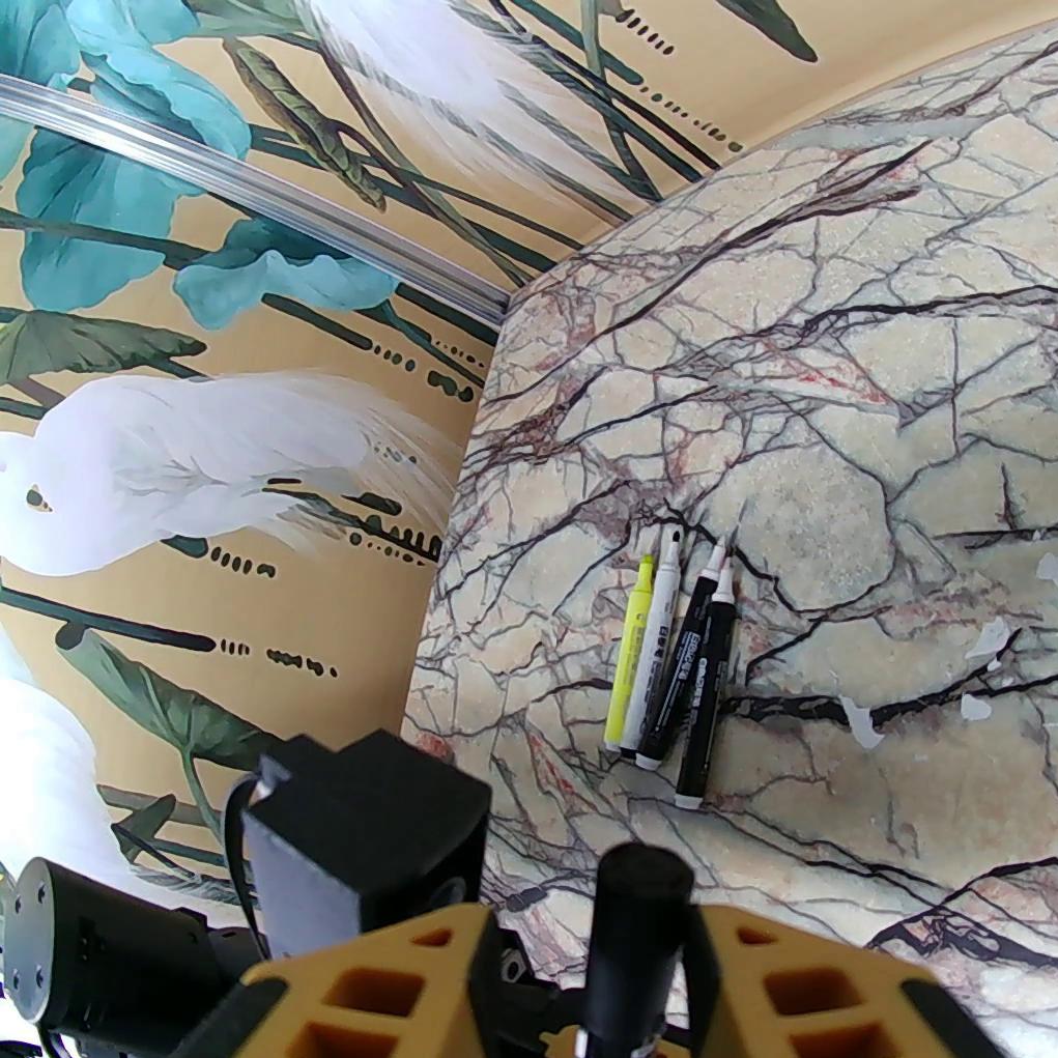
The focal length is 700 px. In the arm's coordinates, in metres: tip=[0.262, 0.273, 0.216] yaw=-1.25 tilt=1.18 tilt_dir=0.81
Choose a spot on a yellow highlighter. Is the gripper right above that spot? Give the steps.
Yellow highlighter: at (637, 605)
Going straight down, the gripper lands at: (615, 883)
Gap right in the image ≈ -0.206 m (as if seen from straight overhead; perspective puts the point's pixel right of the landing spot)
Gap up in the image ≈ 0.160 m
Image right, in the arm's axes = (cos(yaw), sin(yaw)) = (cos(-1.25), sin(-1.25)) = (0.315, -0.949)
Image up, in the arm's axes = (-sin(yaw), cos(yaw)) = (0.949, 0.315)
Move = gap right × image right + gap up × image up = -0.206 × (0.315, -0.949) + 0.160 × (0.949, 0.315) = (0.087, 0.246) m
Goal = tip + move = (0.262, 0.273) + (0.087, 0.246) = (0.349, 0.519) m
Length of the move = √(0.087² + 0.246²) = 0.261 m
Lined up (within 0.02 m)? 0.261 ≥ 0.02, so no
